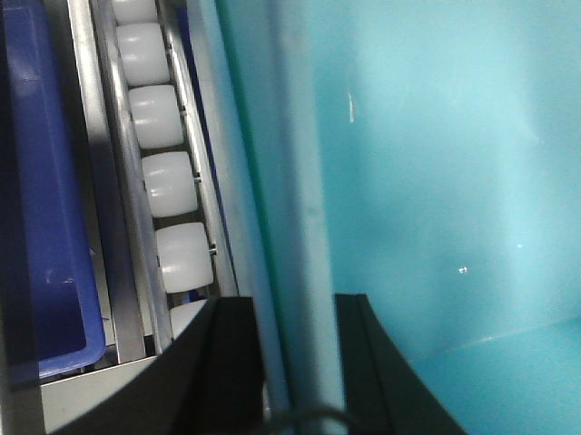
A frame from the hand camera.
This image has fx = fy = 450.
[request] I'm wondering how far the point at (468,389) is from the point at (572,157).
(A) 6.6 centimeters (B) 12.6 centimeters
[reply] B
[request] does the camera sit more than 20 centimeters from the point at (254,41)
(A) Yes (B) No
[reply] B
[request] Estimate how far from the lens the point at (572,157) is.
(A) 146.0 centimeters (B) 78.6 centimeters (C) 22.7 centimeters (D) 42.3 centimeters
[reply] C
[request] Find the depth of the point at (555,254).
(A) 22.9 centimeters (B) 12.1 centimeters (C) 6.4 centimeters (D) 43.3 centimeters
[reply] A
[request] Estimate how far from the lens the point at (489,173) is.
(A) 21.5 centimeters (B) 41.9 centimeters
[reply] A
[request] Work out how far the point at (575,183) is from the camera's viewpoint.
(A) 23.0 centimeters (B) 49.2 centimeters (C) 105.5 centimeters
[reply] A
